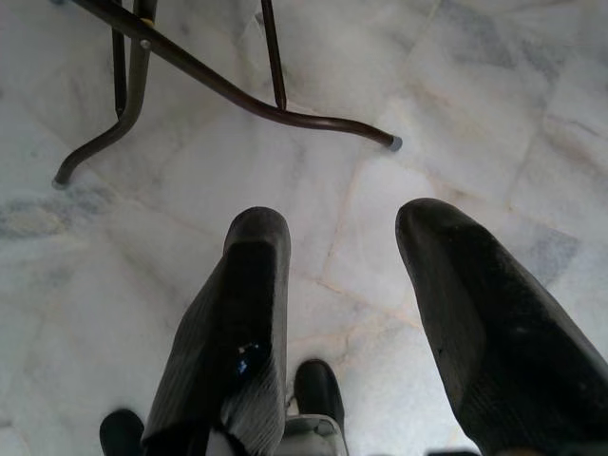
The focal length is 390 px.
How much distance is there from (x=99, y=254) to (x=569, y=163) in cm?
87.9

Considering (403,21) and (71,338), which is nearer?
(71,338)

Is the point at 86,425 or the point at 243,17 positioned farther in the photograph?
the point at 243,17

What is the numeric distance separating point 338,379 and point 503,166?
0.483 metres

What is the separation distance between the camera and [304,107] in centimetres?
74.5

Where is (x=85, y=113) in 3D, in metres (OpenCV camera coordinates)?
(-0.452, -0.232, 0.786)

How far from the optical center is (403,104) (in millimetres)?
737

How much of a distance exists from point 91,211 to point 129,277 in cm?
15.1

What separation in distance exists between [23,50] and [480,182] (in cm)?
101.0

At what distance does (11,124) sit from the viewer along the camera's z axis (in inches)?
31.36

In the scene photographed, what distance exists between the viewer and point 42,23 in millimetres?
863

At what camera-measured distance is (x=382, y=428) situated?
0.621 metres

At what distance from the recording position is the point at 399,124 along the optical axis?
72.8 centimetres

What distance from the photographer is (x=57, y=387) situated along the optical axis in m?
0.657

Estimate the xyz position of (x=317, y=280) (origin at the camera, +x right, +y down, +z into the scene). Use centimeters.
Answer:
(2.4, 9.6, 67.3)

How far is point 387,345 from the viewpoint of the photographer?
64.6cm

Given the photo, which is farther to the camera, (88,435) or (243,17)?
(243,17)

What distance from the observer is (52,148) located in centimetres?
76.4

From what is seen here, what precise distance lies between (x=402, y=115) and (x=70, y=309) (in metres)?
0.705

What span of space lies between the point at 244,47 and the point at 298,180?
1.043 feet

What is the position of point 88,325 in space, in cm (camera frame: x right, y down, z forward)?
(-38.0, 17.5, 67.4)
